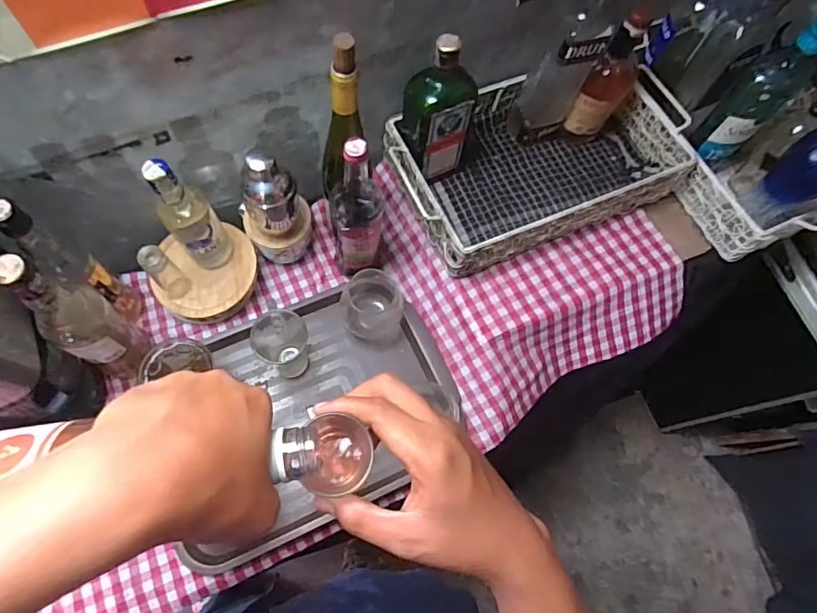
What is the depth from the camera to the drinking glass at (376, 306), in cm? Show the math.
Edge pixels: (372, 268), (372, 343)
Physical size parallel to the image plane: about 11.1 cm
Size in the image = 343 - 268 = 75 px
Focal length: about 500 px
Depth = focal length * physical size / size in the image = 500 * 11.1 / 75 = 74.0 cm
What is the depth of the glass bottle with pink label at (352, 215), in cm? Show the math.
Edge pixels: (348, 139), (368, 268)
Physical size parallel to the image plane: about 17.4 cm
Size in the image = sqrt((368 - 348)^2 + (268 - 139)^2) = 131 px
Depth = focal length * physical size / size in the image = 500 * 17.4 / 131 = 66.4 cm
